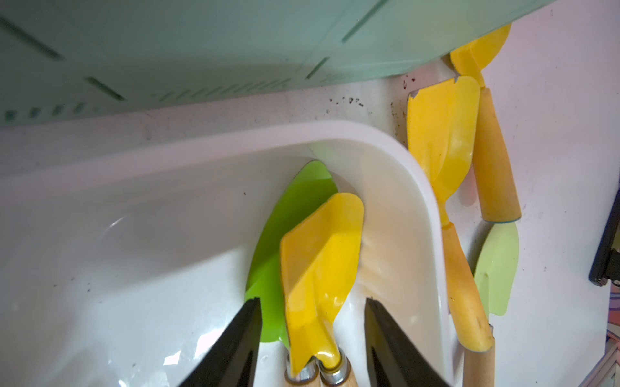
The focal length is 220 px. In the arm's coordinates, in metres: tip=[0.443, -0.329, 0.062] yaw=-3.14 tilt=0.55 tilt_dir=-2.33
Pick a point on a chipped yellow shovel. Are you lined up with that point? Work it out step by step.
Chipped yellow shovel: at (319, 247)
Going straight down, the gripper lands at: (299, 294)
Gap right in the image ~ 0.012 m
Gap up in the image ~ 0.021 m
Image right, in the arm's axes = (cos(yaw), sin(yaw)) = (cos(-3.14), sin(-3.14)) = (-1.000, -0.002)
Image up, in the arm's axes = (-sin(yaw), cos(yaw)) = (0.002, -1.000)
Move = gap right * image right + gap up * image up = 0.012 * (-1.000, -0.002) + 0.021 * (0.002, -1.000) = (-0.012, -0.021) m
Target = tip + move = (0.443, -0.329) + (-0.012, -0.021) = (0.431, -0.350) m
Length of the move = sqrt((-0.012)**2 + (-0.021)**2) = 0.024 m
Lined up (within 0.02 m)? 0.024 >= 0.02, so no
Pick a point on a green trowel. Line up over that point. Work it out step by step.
Green trowel: at (311, 188)
Going straight down, the gripper lands at: (299, 294)
Gap right in the image ~ 0.010 m
Gap up in the image ~ 0.049 m
Image right, in the arm's axes = (cos(yaw), sin(yaw)) = (cos(-3.14), sin(-3.14)) = (-1.000, -0.002)
Image up, in the arm's axes = (-sin(yaw), cos(yaw)) = (0.002, -1.000)
Move = gap right * image right + gap up * image up = 0.010 * (-1.000, -0.002) + 0.049 * (0.002, -1.000) = (-0.010, -0.049) m
Target = tip + move = (0.443, -0.329) + (-0.010, -0.049) = (0.433, -0.378) m
Length of the move = sqrt((-0.010)**2 + (-0.049)**2) = 0.050 m
Lined up to begin with (within 0.02 m)? 0.050 >= 0.02, so no
